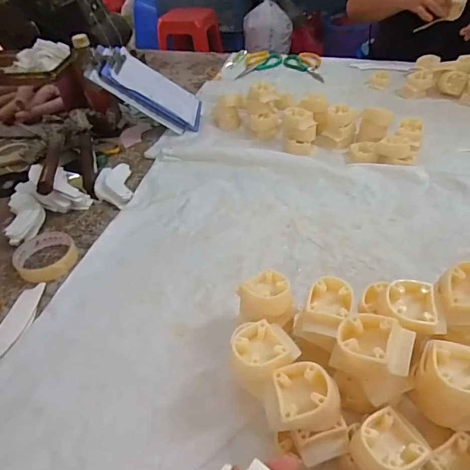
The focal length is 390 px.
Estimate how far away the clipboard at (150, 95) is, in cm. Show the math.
Endpoints: (90, 53), (199, 122)
Actual size ~ 27.9 cm
Size in pixels = sqrt((199 - 90)**2 + (122 - 53)**2) = 129 px
Depth = focal length * actual size / size in pixels = 390 * 27.9 / 129 = 84.3 cm
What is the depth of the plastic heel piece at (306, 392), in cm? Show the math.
Endpoints: (264, 396), (340, 396)
Actual size ~ 6.6 cm
Size in pixels = 340 - 264 = 76 px
Depth = focal length * actual size / size in pixels = 390 * 6.6 / 76 = 33.9 cm
